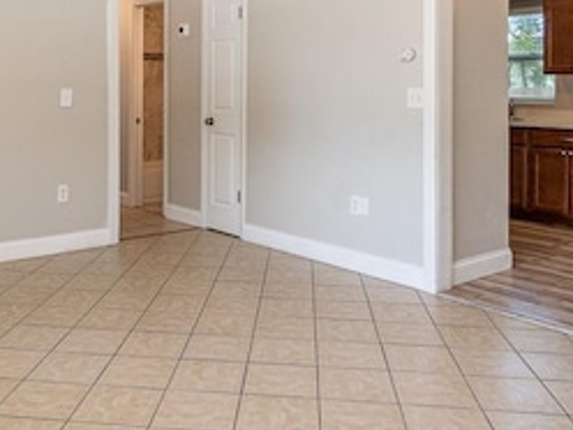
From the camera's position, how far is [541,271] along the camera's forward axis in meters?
4.87

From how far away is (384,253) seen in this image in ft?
15.0

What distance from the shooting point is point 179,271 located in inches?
182

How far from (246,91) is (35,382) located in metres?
3.15

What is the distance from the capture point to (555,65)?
21.6ft

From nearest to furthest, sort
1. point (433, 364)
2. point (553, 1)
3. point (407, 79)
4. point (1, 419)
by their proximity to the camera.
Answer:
point (1, 419) < point (433, 364) < point (407, 79) < point (553, 1)

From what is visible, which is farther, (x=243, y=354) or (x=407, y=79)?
(x=407, y=79)

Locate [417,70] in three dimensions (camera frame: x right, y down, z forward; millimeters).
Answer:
(776, -888, 4220)

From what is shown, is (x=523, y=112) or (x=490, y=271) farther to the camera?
(x=523, y=112)

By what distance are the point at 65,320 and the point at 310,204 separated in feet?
6.76

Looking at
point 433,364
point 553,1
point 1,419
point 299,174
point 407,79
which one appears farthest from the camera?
point 553,1

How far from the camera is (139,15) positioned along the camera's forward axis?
6.81 meters

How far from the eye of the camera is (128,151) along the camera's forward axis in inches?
280

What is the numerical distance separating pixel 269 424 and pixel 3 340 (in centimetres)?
148

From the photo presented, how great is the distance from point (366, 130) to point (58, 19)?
7.68 feet

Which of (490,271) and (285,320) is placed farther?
(490,271)

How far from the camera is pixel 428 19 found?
4.10 metres

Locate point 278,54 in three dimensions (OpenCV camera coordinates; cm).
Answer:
(-7, -122, 512)

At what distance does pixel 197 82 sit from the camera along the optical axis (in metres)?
5.89

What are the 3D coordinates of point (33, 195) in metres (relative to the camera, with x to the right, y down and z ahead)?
(-1.83, -0.15, 4.82)

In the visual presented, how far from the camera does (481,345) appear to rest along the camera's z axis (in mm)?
3459

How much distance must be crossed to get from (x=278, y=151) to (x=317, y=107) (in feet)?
1.72

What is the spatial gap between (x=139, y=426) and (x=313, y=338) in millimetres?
1177
